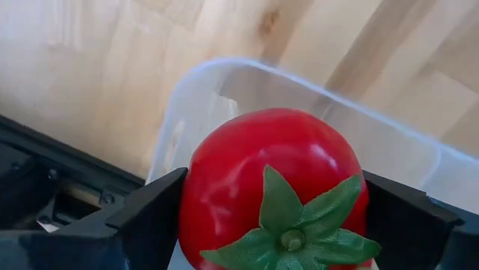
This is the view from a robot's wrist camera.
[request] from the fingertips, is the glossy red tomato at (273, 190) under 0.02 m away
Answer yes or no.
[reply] no
